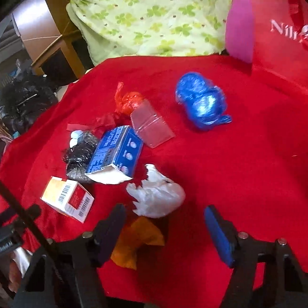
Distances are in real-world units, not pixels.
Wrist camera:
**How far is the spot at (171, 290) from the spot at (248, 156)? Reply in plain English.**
About 201 mm, straight-line.

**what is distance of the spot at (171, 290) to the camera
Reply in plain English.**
Around 105 mm.

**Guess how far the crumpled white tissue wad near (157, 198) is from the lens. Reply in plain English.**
I'd estimate 143 mm.

